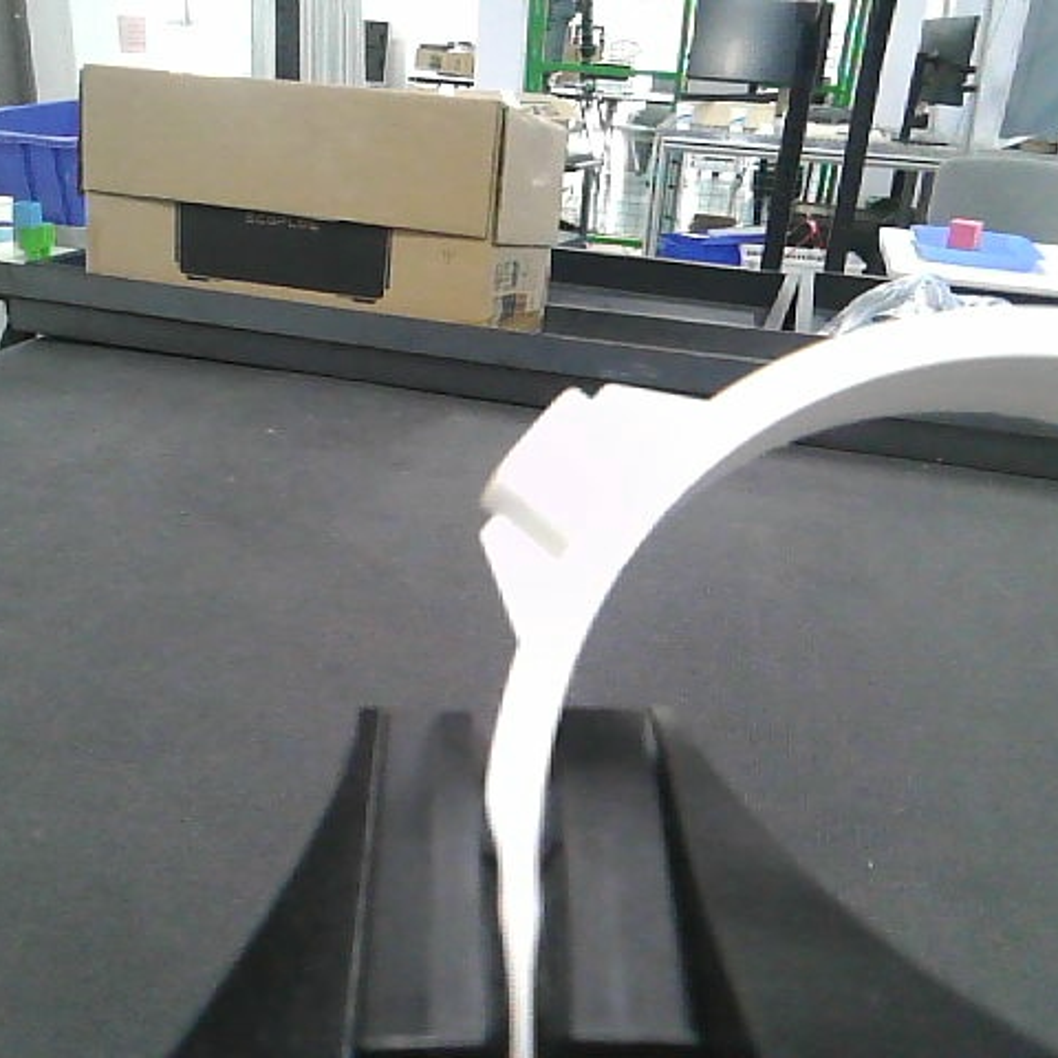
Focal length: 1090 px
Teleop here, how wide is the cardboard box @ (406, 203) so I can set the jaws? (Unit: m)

0.213 meters

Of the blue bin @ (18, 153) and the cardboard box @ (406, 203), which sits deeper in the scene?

the blue bin

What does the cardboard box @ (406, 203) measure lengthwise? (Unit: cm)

50.7 centimeters

